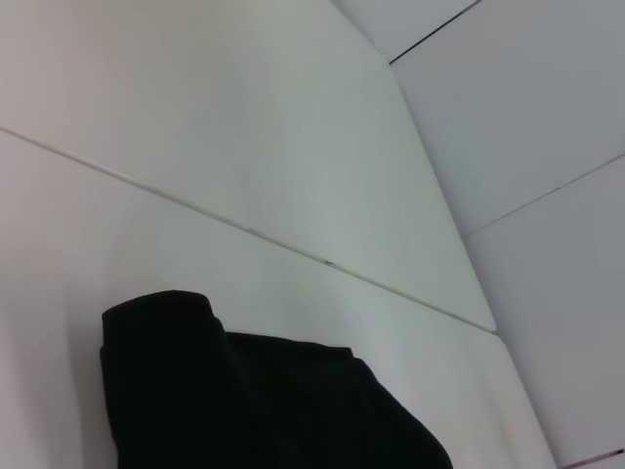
<question>Can you tell if point <307, 210> is closer to the camera than point <345, 33>?</question>
<answer>yes</answer>
<question>Report the depth value at point <225, 44>. In centimetres, please. Just the number.</question>
<answer>60.3</answer>
<question>Give the depth of point <482, 75> relative to the camera. In centimetres, please. Just the number.</question>
<answer>102.3</answer>
<question>What's the z-distance of point <168, 51> from the camera? In centimetres, please. Just the number.</question>
<answer>50.5</answer>
<question>Measure point <168, 51> to point <354, 226>, straight line. In centimetres, please. Just the number.</question>
<answer>26.5</answer>
